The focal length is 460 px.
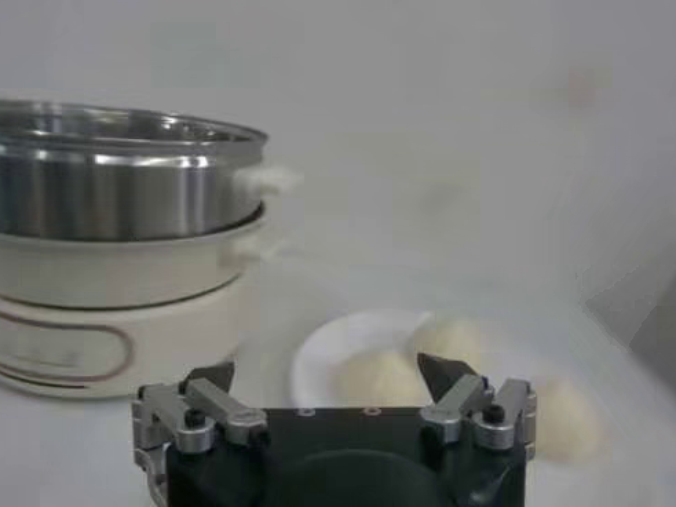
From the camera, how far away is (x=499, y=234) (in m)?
0.714

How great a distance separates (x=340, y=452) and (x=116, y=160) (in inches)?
8.63

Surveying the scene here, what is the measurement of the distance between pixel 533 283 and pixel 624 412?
0.260m

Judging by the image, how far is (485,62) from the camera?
65.9 cm

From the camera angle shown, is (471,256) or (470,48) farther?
(471,256)

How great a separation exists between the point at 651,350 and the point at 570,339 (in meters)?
0.152

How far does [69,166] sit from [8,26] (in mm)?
671

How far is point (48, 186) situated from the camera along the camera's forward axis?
0.845 ft

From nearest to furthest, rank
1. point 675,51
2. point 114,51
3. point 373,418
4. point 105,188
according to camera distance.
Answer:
point 373,418 < point 105,188 < point 675,51 < point 114,51

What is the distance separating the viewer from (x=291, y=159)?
717 mm

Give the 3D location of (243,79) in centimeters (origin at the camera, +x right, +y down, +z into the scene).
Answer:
(-14.9, -27.1, 70.1)

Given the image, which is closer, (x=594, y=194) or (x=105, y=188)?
(x=105, y=188)

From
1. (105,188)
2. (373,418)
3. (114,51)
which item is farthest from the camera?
(114,51)

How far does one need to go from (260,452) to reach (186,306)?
0.681ft

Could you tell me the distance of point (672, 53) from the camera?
63.7cm

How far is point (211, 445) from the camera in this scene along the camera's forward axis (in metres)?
0.141

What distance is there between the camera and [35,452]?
290 millimetres

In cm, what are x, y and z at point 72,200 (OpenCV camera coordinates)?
(-16.1, -3.2, 26.3)

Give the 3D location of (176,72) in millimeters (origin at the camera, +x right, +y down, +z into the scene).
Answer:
(-256, -287, 706)

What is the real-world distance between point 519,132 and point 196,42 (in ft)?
1.663

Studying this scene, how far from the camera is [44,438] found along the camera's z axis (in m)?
0.303

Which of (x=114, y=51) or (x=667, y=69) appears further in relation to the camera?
(x=114, y=51)

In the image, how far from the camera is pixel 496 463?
14.1cm
